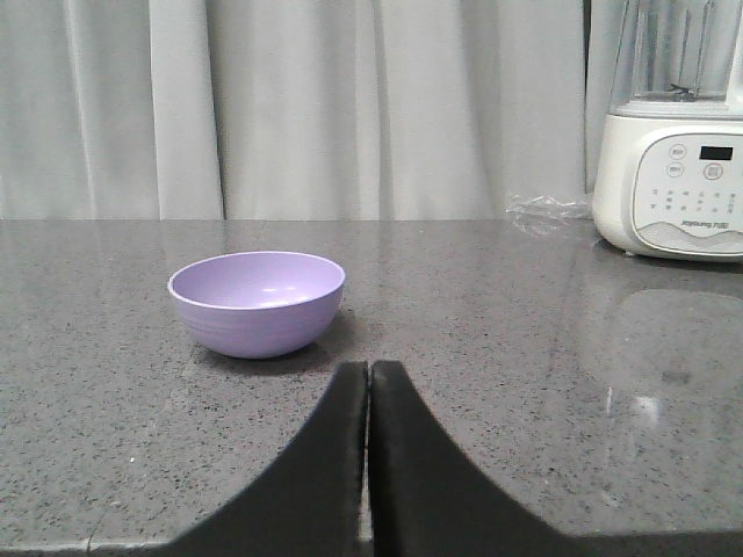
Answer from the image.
sideways alignment to the small lavender plastic bowl at (249,312)	Left 8 cm
the small lavender plastic bowl at (249,312) approach depth from fingertips	25 cm
